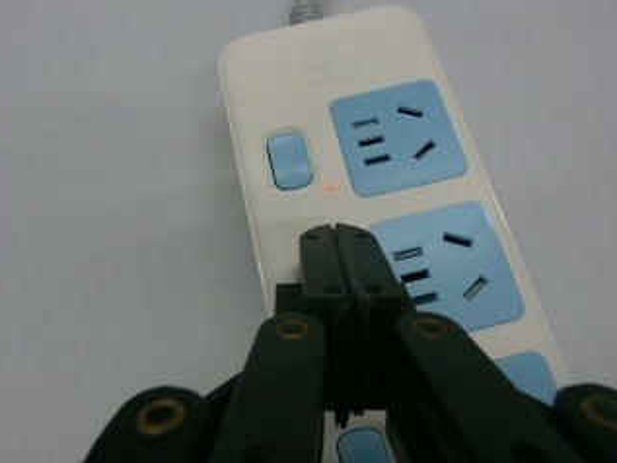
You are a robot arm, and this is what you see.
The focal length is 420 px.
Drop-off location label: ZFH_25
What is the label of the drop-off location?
ZFH_25
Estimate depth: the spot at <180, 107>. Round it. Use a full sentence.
Looking through the camera, the spot at <180, 107> is about 7 inches away.
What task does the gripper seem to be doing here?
It seems to be reaching over the power strip, perhaps to press a switch or handle the strip.
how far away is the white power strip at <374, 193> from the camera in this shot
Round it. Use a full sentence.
In this image, the depth of the white power strip at <374, 193> is roughly 5 inches.
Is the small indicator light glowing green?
No, it's glowing red.
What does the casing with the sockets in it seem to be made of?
It seems to be made of hard, smooth plastic.
